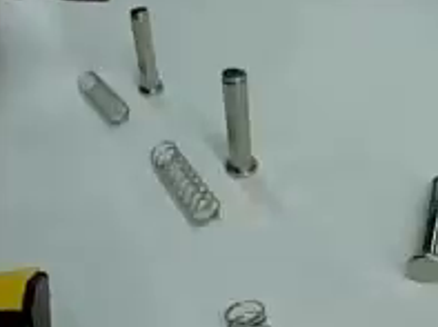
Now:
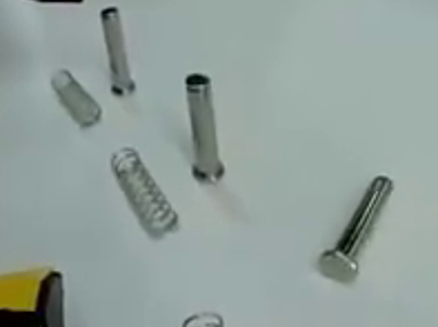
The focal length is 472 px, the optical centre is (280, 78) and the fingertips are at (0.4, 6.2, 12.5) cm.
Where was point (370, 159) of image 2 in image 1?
[402, 159]
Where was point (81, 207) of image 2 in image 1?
[109, 204]
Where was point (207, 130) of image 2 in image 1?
[242, 124]
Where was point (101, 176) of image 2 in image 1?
[136, 170]
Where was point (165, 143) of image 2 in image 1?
[196, 140]
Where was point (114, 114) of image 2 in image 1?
[142, 113]
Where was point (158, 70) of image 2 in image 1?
[183, 71]
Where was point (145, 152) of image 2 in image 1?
[183, 145]
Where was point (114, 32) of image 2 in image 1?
[143, 31]
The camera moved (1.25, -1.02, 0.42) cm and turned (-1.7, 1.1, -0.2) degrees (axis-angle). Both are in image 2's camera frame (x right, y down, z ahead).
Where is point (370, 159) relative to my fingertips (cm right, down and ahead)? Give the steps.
Match in image 1: (402, 159)
Lens distortion: small
With the camera's turn undone = (402, 159) rotated by (1.7, -1.1, 0.2) degrees = (392, 145)
Disparity in x = 392 - 370 = 22 px
Pixels from centre = 392 - 280 = 112 px
Depth = (focal length × move right - pixels from centre × move ahead) / disparity = (472 × 1.25 - 112 × 0.42) / 22 = (590 - 47.04) / 22 = 542.96 / 22 = 24.7 cm
Right of the camera = (x - centre x) × depth / focal length = (370 - 280) × 24.7 / 472 = 4.7 cm
Down from the camera = (y - centre y) × depth / focal length = (159 - 78) × 24.7 / 472 = 4.2 cm
From the fingertips = (right, down, depth) - fingertips = (4.7, 4.2, 24.7) - (0.4, 6.2, 12.5) = (4.3, -2.0, 12.2) cm
Would the fingertips close on that exact spot? no
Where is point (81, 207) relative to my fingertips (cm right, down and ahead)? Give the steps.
Match in image 1: (109, 204)
Lens distortion: too large to triangulate
Depth ≈ 21.8 cm
Right of the camera ≈ -10.1 cm
Down from the camera ≈ 6.6 cm
From the fingertips = (right, down, depth) - fingertips = (-10.1, 6.6, 21.8) - (0.4, 6.2, 12.5) = (-10.5, 0.4, 9.3) cm
Would the fingertips close on that exact spot? no
